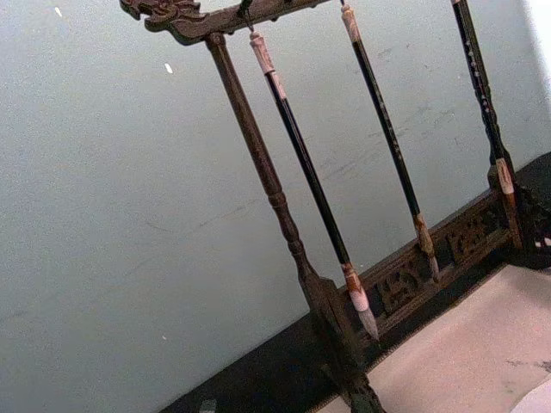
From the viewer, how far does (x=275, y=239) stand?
429mm

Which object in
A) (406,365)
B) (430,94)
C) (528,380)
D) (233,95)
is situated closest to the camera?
(233,95)

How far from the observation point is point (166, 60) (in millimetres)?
366

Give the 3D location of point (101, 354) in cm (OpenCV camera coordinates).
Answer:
(-19.4, 16.9, 37.0)

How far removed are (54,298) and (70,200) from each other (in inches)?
4.13

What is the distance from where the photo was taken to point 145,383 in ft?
1.275

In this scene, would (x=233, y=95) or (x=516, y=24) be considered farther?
(x=516, y=24)

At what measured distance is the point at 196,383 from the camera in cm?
40.8

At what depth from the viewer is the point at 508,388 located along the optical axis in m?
0.274

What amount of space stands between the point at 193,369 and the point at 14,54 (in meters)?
0.383

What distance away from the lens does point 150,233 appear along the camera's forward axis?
376mm

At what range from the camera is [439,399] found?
285 millimetres

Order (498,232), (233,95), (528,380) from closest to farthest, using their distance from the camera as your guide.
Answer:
(233,95) < (528,380) < (498,232)

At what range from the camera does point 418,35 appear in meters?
0.476

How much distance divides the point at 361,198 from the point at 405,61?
0.202 m

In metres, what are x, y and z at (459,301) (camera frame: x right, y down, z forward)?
(0.197, 0.108, 0.363)

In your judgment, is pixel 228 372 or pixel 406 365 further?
pixel 228 372

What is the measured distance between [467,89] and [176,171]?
450mm

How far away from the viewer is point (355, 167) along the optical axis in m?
0.460

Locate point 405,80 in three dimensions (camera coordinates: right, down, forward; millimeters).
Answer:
(182, -171, 475)

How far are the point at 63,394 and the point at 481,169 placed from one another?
63.7cm

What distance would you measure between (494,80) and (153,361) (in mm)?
634

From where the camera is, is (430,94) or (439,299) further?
(430,94)
